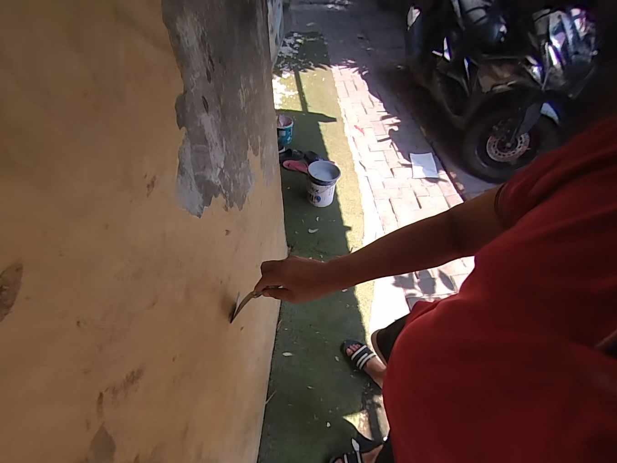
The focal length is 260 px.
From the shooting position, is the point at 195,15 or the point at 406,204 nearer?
the point at 195,15

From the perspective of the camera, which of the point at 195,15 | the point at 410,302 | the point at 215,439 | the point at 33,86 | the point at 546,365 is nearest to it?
the point at 33,86

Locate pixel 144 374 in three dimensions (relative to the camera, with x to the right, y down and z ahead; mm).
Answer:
(-177, 154, 282)

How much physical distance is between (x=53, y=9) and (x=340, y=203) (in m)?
1.760

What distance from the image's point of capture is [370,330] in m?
1.396

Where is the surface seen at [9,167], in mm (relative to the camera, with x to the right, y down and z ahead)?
(-164, -35, 144)

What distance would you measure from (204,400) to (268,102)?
0.718 metres

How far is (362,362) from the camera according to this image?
1246 mm

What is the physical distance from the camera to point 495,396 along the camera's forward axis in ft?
0.746

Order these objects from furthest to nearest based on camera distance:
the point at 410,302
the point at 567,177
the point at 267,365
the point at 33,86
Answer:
the point at 410,302
the point at 267,365
the point at 567,177
the point at 33,86

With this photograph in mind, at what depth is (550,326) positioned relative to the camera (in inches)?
7.78

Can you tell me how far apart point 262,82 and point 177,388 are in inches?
26.38

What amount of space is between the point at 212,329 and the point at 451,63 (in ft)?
8.638

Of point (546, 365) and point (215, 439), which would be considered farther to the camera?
point (215, 439)

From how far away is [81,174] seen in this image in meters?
0.186

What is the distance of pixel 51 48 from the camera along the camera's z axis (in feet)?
0.518

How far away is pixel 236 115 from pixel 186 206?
249mm

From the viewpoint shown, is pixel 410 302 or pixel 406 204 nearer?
pixel 410 302

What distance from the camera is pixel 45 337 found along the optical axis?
0.559 feet

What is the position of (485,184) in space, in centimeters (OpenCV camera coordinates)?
(135.1, -36.1, 200.0)

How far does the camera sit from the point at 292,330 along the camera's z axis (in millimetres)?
1334

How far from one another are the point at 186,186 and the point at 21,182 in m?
0.184

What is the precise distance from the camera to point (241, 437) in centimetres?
77.5
